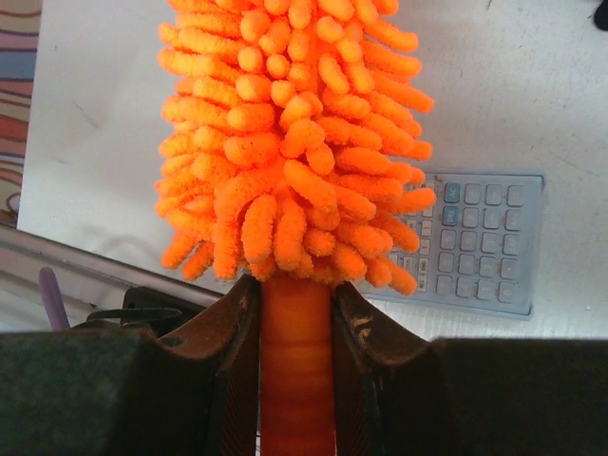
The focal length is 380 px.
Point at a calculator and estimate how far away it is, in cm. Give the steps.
Location: (476, 258)
Opposite edges: (446, 306), (462, 172)
Size in the image = √((462 − 446)² + (306 − 172)²) = 135 px
Actual size ≈ 7.5 cm
Distance from the camera = focal length × actual size ÷ size in the image = 380 × 7.5 ÷ 135 = 21.1 cm
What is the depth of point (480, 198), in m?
0.20
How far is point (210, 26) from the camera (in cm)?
11.4
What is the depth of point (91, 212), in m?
0.33
